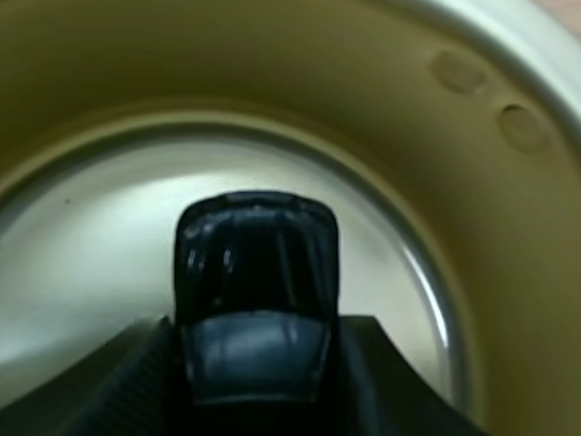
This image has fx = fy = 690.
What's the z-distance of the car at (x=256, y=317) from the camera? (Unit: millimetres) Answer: Somewhere near 109mm.
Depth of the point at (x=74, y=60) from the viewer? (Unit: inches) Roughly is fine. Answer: The camera is 5in from the point at (x=74, y=60).
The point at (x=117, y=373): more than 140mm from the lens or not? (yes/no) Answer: no
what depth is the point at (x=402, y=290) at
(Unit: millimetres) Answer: Somewhere near 167mm.
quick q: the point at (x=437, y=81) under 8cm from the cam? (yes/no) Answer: no
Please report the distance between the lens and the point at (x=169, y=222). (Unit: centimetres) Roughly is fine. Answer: It's 16cm away.
